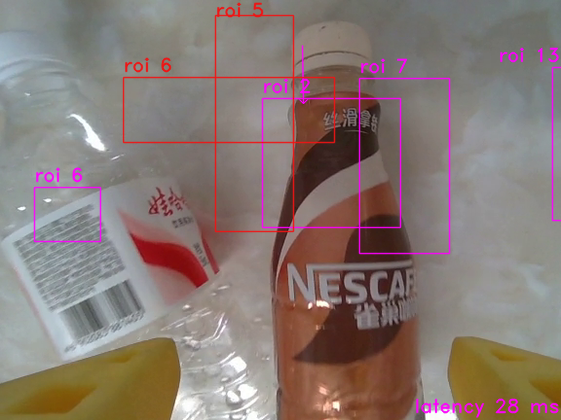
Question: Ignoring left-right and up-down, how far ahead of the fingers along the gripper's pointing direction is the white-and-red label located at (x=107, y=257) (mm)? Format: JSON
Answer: {"estimate_mm": 41}

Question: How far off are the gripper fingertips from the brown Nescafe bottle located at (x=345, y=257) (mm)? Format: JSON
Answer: {"estimate_mm": 40}

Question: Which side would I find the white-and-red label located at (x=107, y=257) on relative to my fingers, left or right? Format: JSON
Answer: {"estimate": "left"}

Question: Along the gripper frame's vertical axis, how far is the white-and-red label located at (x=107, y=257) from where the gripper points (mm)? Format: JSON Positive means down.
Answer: {"down_mm": -3}

